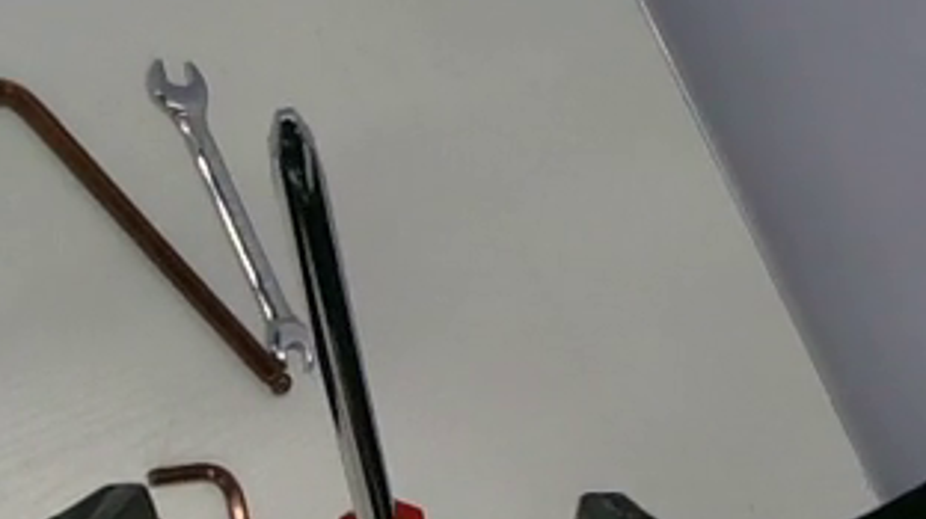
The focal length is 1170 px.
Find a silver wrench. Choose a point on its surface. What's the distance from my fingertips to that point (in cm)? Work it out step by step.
Where the fingertips would meet: at (366, 512), depth ≈ 14.9 cm
Silver wrench: at (179, 96), depth ≈ 45.7 cm
Ahead = object depth − fingertip depth = 45.7 − 14.9 = 30.8 cm
Right of the fingertips ≈ -8.5 cm
Down from the fingertips ≈ -12.9 cm
Total distance = √(ahead² + right² + down²) = √(30.8² + (-8.5)² + (-12.9)²) = 34.5 cm
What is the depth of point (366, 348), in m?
0.48
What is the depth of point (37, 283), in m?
0.41
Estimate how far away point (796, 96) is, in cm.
66.3
